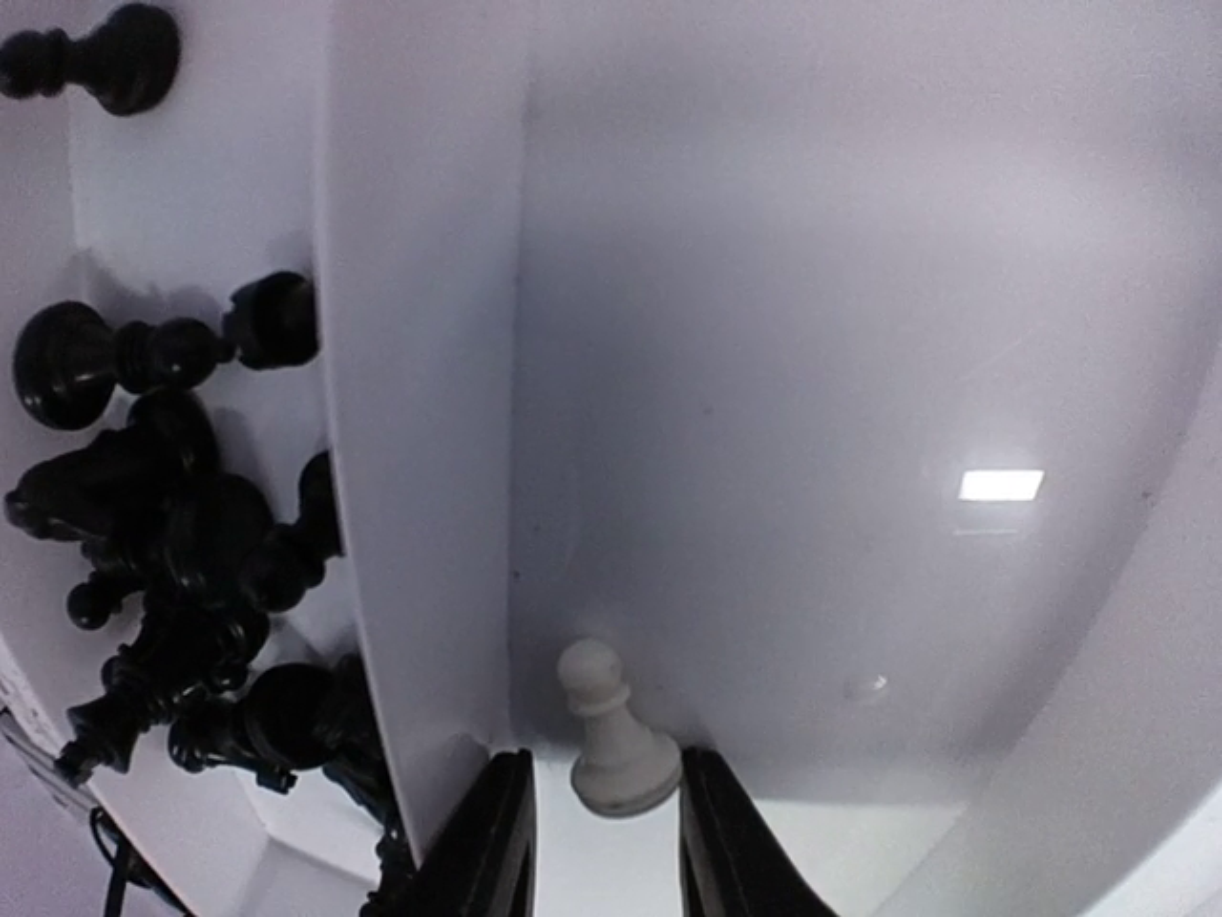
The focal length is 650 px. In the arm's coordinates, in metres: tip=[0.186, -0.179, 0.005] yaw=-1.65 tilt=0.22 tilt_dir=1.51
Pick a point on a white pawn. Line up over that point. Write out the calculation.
White pawn: at (631, 765)
Going straight down, the gripper lands at: (607, 779)
Offset right in the image ≈ 0.004 m
Offset up in the image ≈ 0.011 m
Image right, in the arm's axes = (cos(yaw), sin(yaw)) = (cos(-1.65), sin(-1.65)) = (-0.079, -0.997)
Image up, in the arm's axes = (-sin(yaw), cos(yaw)) = (0.997, -0.079)
Move = offset right × image right + offset up × image up = 0.004 × (-0.079, -0.997) + 0.011 × (0.997, -0.079) = (0.011, -0.005) m
New position = tip + move = (0.186, -0.179) + (0.011, -0.005) = (0.197, -0.184) m
Length of the move = √(0.011² + (-0.005)²) = 0.012 m
Lined up before the move (within 0.02 m)? 0.012 < 0.02, so yes
